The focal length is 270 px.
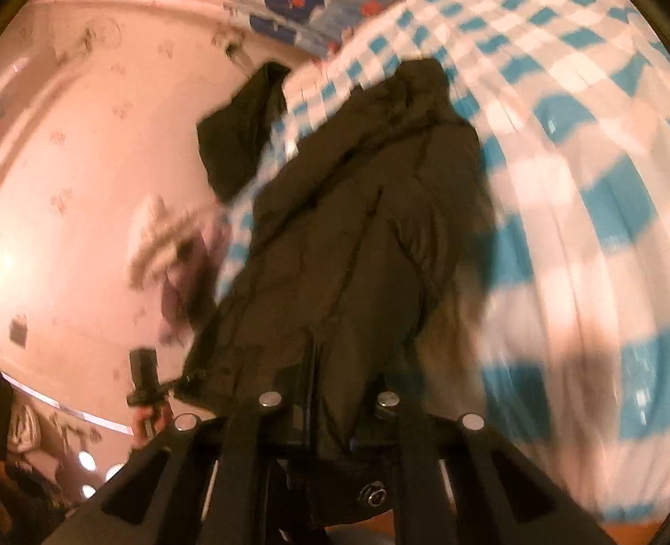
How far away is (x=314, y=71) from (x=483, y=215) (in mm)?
934

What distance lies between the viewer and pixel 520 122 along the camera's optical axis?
19.2 cm

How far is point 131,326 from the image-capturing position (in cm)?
81.2

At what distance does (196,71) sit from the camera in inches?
40.81

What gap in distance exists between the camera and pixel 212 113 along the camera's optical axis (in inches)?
37.85

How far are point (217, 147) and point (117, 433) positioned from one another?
1211mm

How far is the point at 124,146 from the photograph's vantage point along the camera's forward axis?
2.821 feet

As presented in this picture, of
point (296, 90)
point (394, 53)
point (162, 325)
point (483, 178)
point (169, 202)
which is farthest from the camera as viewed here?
point (169, 202)

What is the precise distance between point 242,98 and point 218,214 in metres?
0.56

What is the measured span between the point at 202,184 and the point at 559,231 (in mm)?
1240

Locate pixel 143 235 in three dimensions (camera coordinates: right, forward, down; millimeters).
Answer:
(-532, 621, -108)

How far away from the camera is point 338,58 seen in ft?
2.23

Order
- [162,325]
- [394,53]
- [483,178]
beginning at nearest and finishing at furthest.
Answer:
1. [483,178]
2. [394,53]
3. [162,325]

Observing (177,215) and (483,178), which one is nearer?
(483,178)

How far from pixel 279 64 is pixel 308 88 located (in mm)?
251

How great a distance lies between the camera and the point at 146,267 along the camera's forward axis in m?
0.65

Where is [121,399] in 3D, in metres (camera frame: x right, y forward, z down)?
(-0.814, 0.717, 0.478)

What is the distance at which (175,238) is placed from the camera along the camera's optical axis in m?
0.67

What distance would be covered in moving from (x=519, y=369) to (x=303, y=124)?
821mm

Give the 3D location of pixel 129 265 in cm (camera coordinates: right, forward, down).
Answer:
(-60.2, 63.5, -2.6)

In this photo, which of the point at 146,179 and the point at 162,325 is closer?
the point at 162,325

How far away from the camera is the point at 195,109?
107.6cm

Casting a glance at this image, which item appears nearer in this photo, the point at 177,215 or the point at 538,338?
the point at 538,338
